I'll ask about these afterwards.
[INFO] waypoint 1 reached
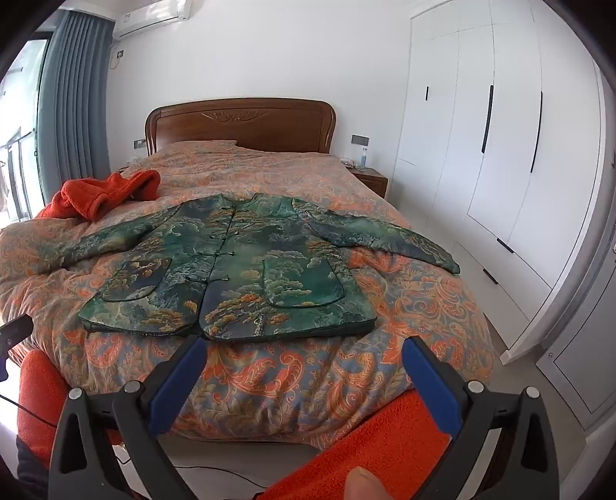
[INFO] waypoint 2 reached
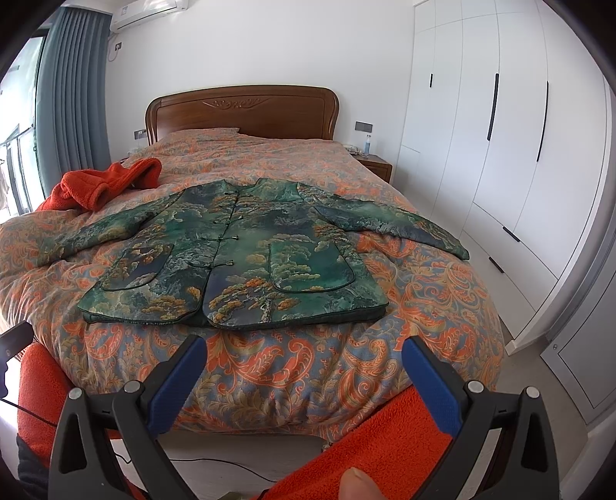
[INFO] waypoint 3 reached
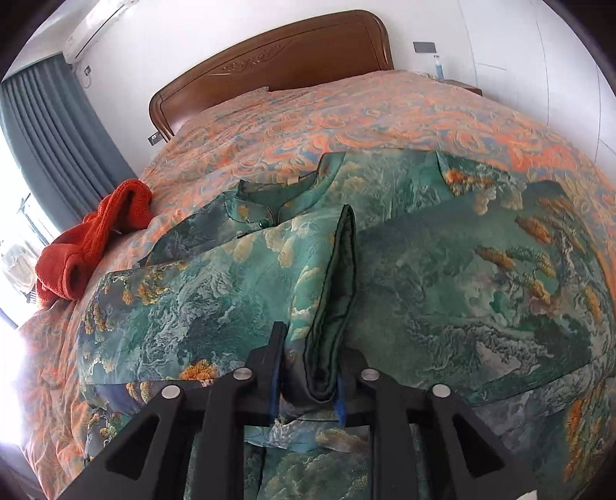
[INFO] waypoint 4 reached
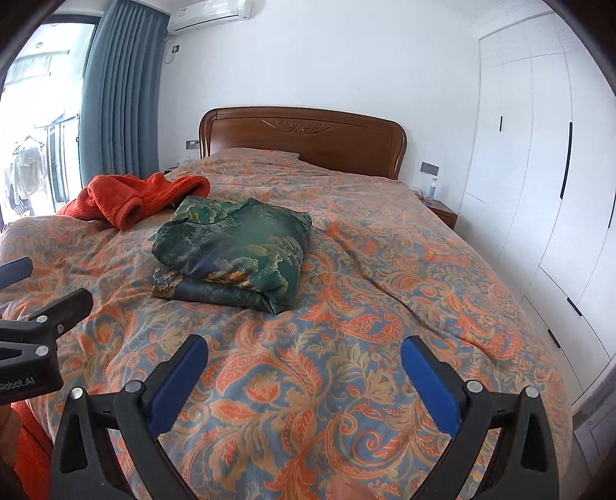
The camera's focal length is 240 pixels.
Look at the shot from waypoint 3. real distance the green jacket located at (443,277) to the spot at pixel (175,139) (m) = 1.495
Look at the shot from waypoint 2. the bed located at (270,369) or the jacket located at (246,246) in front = bed
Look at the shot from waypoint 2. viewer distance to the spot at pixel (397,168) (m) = 2.220
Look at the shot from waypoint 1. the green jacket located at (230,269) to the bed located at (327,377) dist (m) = 0.265
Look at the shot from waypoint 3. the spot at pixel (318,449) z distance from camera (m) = 0.096
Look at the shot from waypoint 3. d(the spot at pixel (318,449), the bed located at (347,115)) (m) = 0.629
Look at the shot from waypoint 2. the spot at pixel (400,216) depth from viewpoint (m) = 0.588
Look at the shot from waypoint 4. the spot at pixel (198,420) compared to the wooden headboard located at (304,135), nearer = spot at pixel (198,420)
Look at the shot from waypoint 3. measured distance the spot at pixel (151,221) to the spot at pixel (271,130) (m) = 0.426
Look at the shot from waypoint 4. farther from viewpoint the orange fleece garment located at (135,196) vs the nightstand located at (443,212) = nightstand
